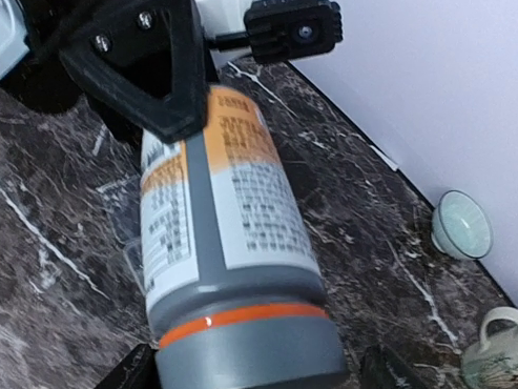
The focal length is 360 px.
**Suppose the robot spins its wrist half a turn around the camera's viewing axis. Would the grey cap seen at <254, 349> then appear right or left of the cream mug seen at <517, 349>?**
right

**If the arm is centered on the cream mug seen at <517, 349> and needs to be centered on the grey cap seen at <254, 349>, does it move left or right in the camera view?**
left

